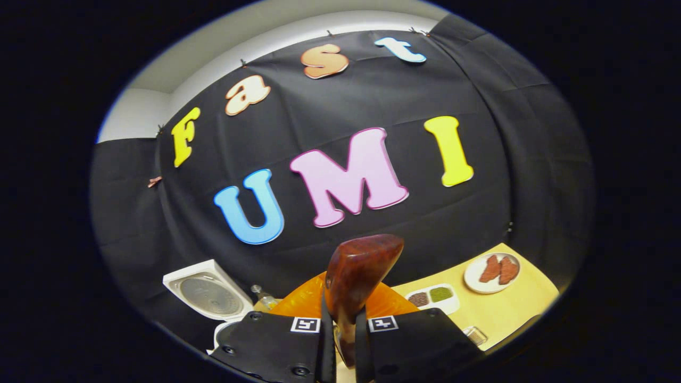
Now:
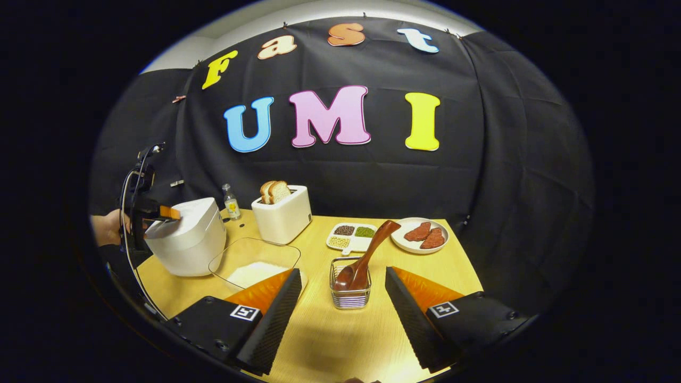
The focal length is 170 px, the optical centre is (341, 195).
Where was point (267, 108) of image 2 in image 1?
[267, 185]
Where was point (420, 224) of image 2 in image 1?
[486, 260]
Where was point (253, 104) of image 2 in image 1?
[246, 183]
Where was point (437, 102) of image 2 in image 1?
[456, 122]
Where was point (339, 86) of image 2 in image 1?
[349, 135]
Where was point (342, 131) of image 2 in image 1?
[372, 193]
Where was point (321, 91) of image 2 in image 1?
[329, 148]
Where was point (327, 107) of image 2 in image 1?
[345, 168]
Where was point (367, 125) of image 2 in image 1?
[399, 177]
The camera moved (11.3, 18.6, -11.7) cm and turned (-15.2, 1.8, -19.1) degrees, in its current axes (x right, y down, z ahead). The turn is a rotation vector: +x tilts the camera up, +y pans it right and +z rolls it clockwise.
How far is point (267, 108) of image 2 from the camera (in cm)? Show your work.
Same point in image 1: (267, 185)
Lens distortion: too large to triangulate
Depth ≈ 66.4 cm
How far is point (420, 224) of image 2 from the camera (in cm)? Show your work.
Same point in image 1: (486, 260)
Lens distortion: too large to triangulate
Depth ≈ 59.3 cm
